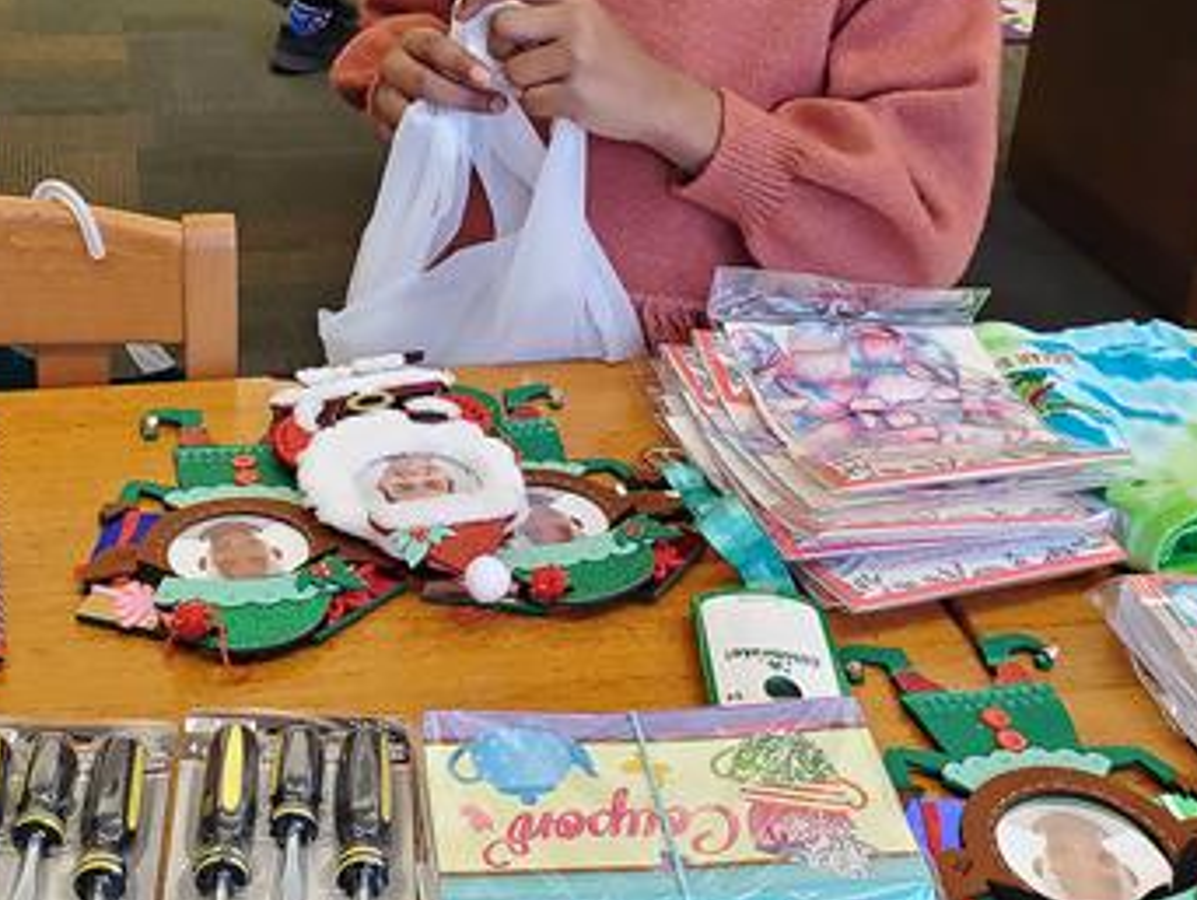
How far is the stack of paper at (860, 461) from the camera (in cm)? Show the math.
Edge pixels: (686, 455), (1117, 458)
Physical size ≈ 21.6 cm
Size in the image = √((1117 − 686)² + (458 − 455)²) = 431 px
Focal length ≈ 1810 px
Distance from the camera = focal length × physical size ÷ size in the image = 1810 × 21.6 ÷ 431 = 90.7 cm
